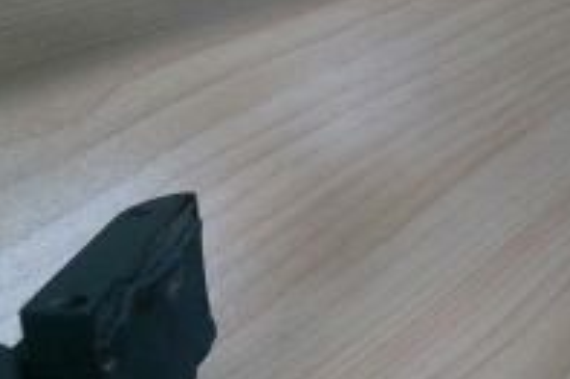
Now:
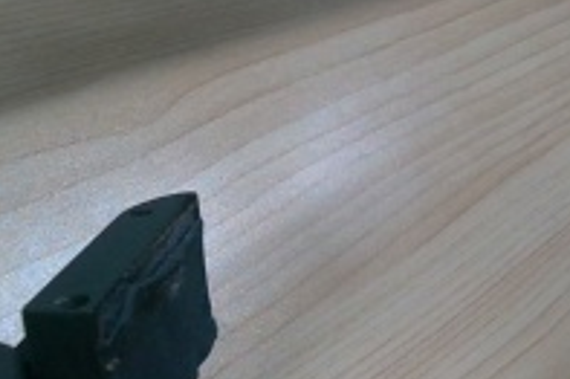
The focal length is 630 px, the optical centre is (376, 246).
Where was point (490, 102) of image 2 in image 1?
[459, 86]
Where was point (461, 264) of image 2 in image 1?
[423, 263]
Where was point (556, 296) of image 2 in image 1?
[529, 293]
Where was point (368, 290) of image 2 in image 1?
[319, 296]
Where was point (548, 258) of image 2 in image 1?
[520, 253]
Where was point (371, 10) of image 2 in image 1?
out of view
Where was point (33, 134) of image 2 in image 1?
out of view
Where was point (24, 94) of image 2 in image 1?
out of view
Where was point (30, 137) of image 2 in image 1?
out of view
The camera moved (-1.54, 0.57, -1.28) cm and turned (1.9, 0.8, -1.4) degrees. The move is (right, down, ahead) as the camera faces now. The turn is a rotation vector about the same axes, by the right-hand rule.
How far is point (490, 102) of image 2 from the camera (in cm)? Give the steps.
Match in image 1: (459, 86)
Lens distortion: small
With the camera's turn undone = (459, 86) rotated by (-1.9, -0.8, 1.4) degrees = (453, 110)
Parallax in x = 453 - 490 = -37 px
Pixels from centre = 453 - 376 = 77 px
Depth = (focal length * move right - pixels from centre * move ahead) / parallax = (630 * (-1.54) - 77 * (-1.28)) / (-37) = (-970.2 - (-98.56)) / (-37) = -871.64 / (-37) = 23.6 cm
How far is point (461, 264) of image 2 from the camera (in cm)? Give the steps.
Match in image 1: (423, 263)
Lens distortion: small
With the camera's turn undone = (423, 263) rotated by (-1.9, -0.8, 1.4) degrees = (414, 285)
Parallax in x = 414 - 461 = -47 px
Pixels from centre = 414 - 376 = 38 px
Depth = (focal length * move right - pixels from centre * move ahead) / parallax = (630 * (-1.54) - 38 * (-1.28)) / (-47) = (-970.2 - (-48.64)) / (-47) = -921.56 / (-47) = 19.6 cm
